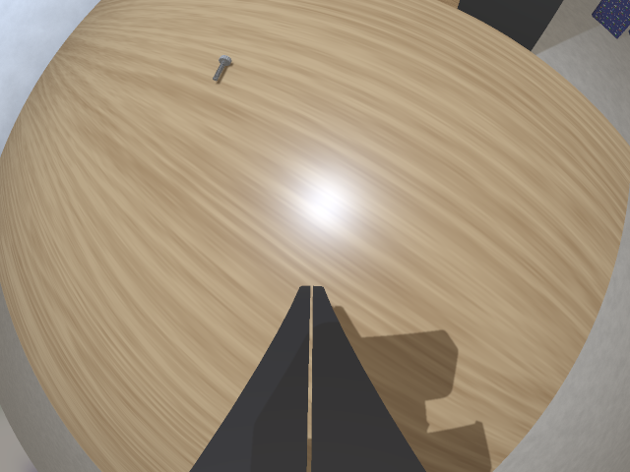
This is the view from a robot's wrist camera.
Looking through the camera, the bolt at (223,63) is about 19.7 cm away.
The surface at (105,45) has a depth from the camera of 26.5 cm.
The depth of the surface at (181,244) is 18.7 cm.
